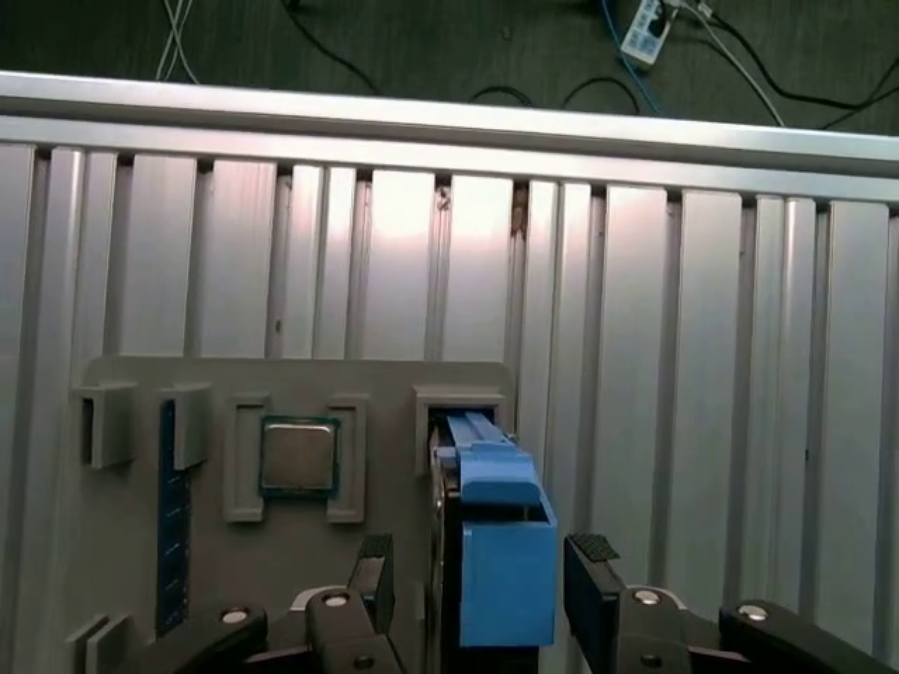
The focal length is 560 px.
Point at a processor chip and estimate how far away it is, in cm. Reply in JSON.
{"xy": [297, 458], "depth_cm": 25.6}
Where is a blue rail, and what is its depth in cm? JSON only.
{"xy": [492, 486], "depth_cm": 11.7}
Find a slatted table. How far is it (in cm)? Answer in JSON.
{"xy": [674, 351], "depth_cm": 28.7}
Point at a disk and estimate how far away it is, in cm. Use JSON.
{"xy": [500, 553], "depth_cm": 11.9}
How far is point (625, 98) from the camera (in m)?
1.149
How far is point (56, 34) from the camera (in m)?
1.123
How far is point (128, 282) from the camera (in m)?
0.277
